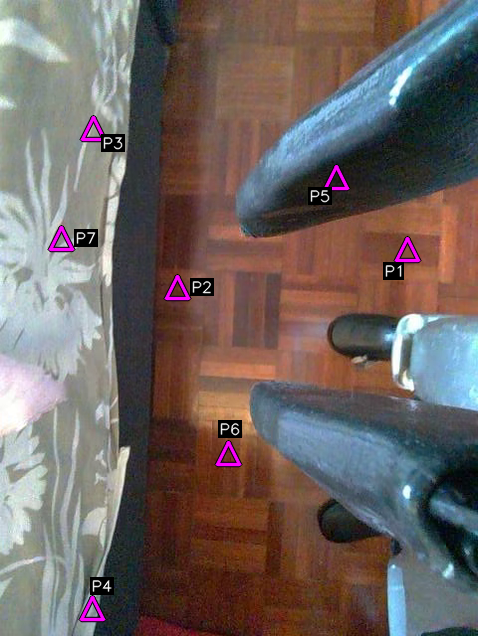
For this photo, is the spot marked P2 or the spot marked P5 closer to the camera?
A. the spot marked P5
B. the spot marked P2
A. the spot marked P5
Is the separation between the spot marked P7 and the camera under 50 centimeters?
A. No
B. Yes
B. Yes
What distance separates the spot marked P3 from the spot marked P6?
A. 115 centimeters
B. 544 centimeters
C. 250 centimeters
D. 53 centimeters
D. 53 centimeters
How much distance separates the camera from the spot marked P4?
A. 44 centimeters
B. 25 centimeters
A. 44 centimeters
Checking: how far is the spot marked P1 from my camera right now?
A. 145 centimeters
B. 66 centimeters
B. 66 centimeters
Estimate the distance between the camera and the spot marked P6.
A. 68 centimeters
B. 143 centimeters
A. 68 centimeters
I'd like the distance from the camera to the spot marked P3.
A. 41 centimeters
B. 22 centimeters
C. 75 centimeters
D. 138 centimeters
A. 41 centimeters
